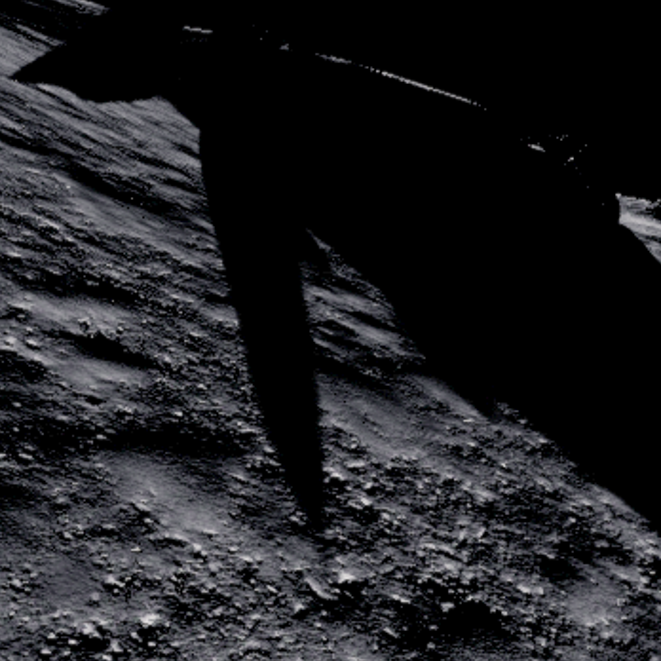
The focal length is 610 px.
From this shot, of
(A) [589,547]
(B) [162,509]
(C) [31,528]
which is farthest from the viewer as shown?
(A) [589,547]

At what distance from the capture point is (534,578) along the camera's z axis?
4528 mm

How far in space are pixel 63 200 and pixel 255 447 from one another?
4525 millimetres

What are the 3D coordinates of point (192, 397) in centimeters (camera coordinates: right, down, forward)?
(-109, 55, 467)

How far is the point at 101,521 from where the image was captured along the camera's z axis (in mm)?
3160

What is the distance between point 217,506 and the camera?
3.69m

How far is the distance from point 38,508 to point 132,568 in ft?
2.00

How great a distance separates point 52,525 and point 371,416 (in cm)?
331

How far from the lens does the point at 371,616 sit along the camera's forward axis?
11.2 feet

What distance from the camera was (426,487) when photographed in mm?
5029

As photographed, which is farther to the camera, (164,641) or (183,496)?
(183,496)

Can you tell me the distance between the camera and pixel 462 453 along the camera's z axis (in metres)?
5.90

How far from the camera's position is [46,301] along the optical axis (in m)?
5.00

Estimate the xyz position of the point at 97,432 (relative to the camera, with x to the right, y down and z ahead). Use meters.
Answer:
(-1.53, 0.68, 3.81)

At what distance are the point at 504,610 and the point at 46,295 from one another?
171 inches

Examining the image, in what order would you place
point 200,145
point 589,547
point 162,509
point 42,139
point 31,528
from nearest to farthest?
point 31,528, point 162,509, point 589,547, point 42,139, point 200,145

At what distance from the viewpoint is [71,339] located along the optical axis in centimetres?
465

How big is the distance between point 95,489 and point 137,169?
750cm

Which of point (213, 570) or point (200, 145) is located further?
point (200, 145)

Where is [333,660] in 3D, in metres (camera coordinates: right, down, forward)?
(0.01, 1.74, 3.02)

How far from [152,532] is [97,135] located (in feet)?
30.0

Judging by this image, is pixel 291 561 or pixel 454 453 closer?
pixel 291 561

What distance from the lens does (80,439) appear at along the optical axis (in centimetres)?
367
